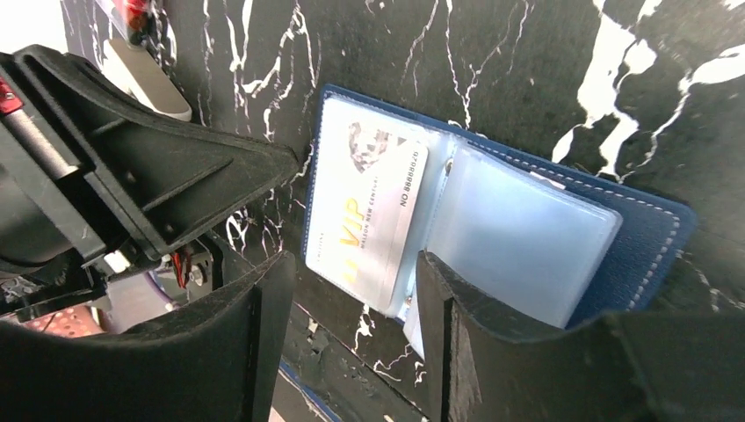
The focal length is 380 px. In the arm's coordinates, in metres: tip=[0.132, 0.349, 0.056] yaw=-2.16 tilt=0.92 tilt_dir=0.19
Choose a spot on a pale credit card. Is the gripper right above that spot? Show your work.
Pale credit card: pixel (371, 156)
Going straight down, the gripper lands at: (400, 240)
Gap right in the picture ≈ -0.016 m
Gap up in the picture ≈ 0.036 m
Picture right, in the arm's axes = (cos(yaw), sin(yaw)) = (cos(-2.16), sin(-2.16)) = (-0.556, -0.831)
Picture up, in the arm's axes = (-sin(yaw), cos(yaw)) = (0.831, -0.556)
Move = gap right * picture right + gap up * picture up = -0.016 * (-0.556, -0.831) + 0.036 * (0.831, -0.556) = (0.039, -0.007) m
Target = tip + move = (0.132, 0.349) + (0.039, -0.007) = (0.171, 0.342) m
Length of the move = sqrt(0.039^2 + (-0.007)^2) = 0.040 m
Lined up (within 0.02 m)? 0.040 >= 0.02, so no
